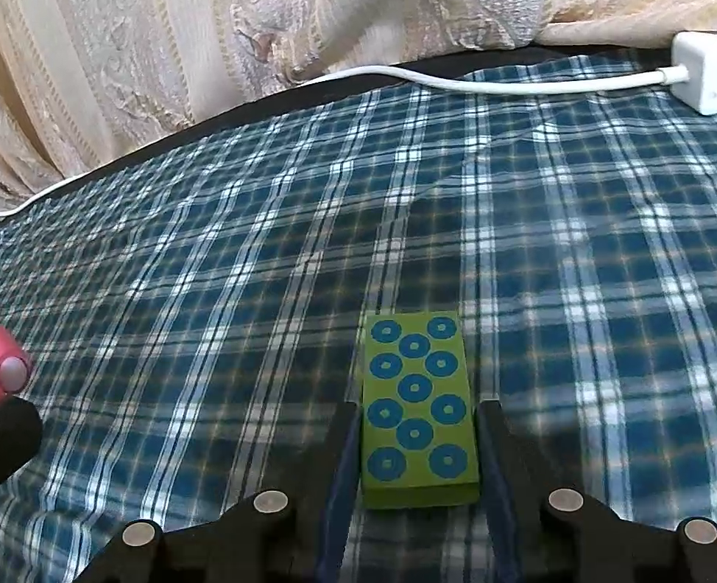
> Estimate the camera's range to the spot at 87,321.
Options: 48.9 cm | 6.4 cm | 12.6 cm | 24.8 cm
24.8 cm
> Please tell me the depth of the spot at 702,155 as seen from the camera.
Options: 36.6 cm | 17.1 cm
17.1 cm
> At what distance from the camera does the spot at 214,419 appear?
Options: 16.6 cm | 11.4 cm
16.6 cm
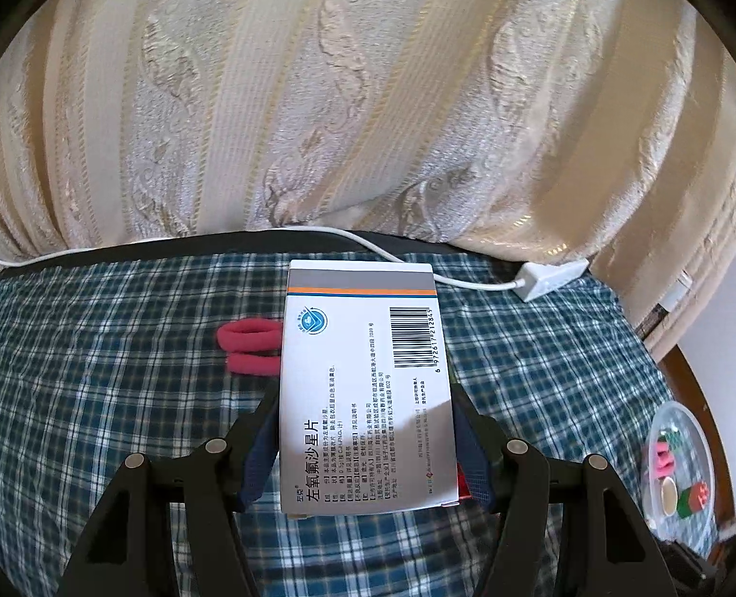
> Estimate the camera's range to the spot at 234,445.
Options: 7.2 cm | 4.4 cm
7.2 cm
> Please tell me the depth of the spot at 578,333 as seen from the camera.
Options: 208.5 cm | 32.0 cm | 111.6 cm | 59.7 cm
32.0 cm
> At what distance from the camera does the spot at 328,77 appear?
Options: 11.5 cm | 3.0 cm | 22.4 cm | 5.9 cm
22.4 cm
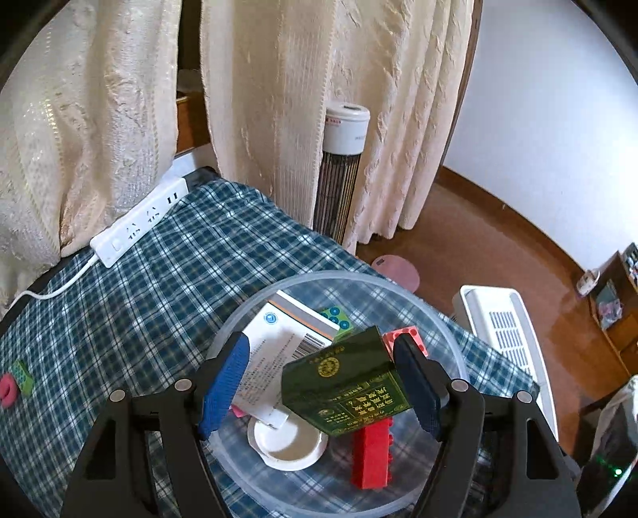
> Estimate the camera's range to the spot at 270,365.
Options: 5.9 cm | 16.6 cm | 9.9 cm | 3.5 cm
16.6 cm
> Please tell me the depth of the spot at 467,198 as seen from the camera.
Options: 289.1 cm | 139.7 cm | 200.9 cm
200.9 cm
> At what distance from the camera does the spot at 391,157 appear?
Options: 43.3 cm | 20.3 cm | 92.3 cm | 196.7 cm
92.3 cm
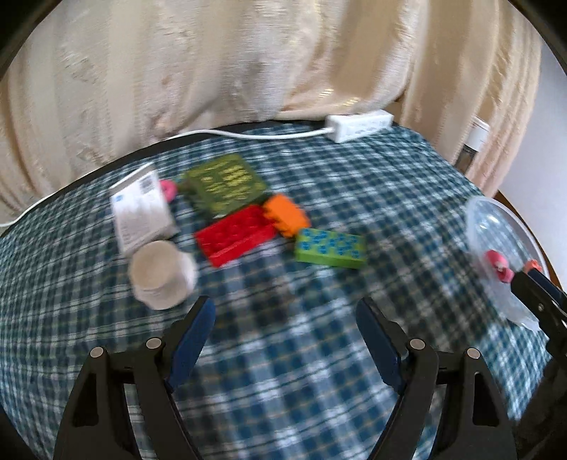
> Estimate the camera's range to the spot at 221,391.
Options: 7.9 cm | 5.0 cm | 12.4 cm
12.4 cm
> Please tell me the depth of the spot at 337,105 as seen from the camera.
Options: 32.1 cm | 16.2 cm
32.1 cm
> At what distance from the camera does the spot at 319,309 appear?
Options: 35.4 cm | 16.8 cm
16.8 cm
